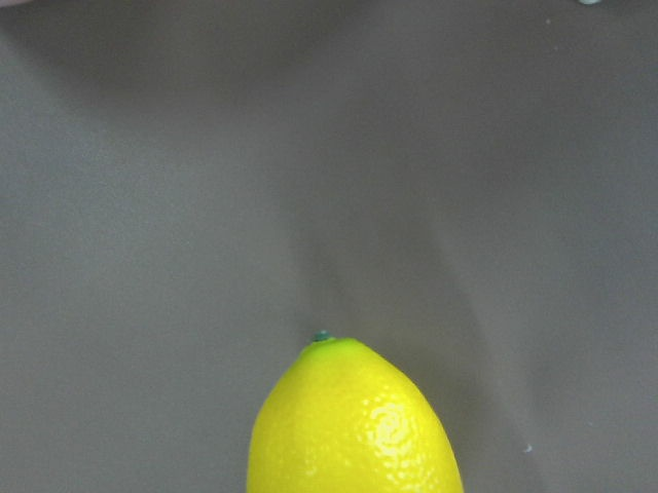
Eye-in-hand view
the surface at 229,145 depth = 20 cm
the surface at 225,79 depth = 20 cm
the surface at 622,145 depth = 18 cm
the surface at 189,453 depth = 20 cm
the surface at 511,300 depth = 18 cm
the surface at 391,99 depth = 19 cm
